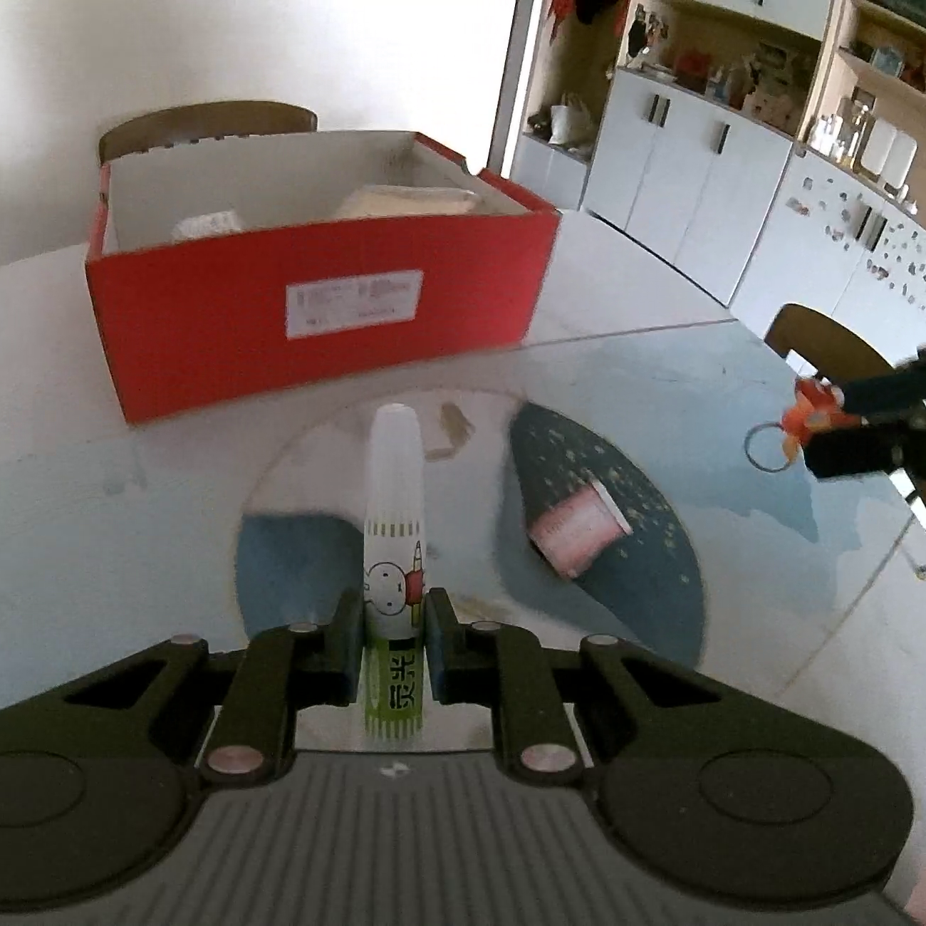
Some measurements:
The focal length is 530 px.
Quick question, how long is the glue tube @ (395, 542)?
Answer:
Probably 0.092 m.
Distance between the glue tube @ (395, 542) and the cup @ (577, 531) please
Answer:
Estimated: 0.133 m.
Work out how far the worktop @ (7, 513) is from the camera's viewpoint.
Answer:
Close to 0.236 m.
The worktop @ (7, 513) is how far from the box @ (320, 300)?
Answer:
It's about 0.212 m.
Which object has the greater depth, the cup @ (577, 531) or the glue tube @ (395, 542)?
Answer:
It's the cup.
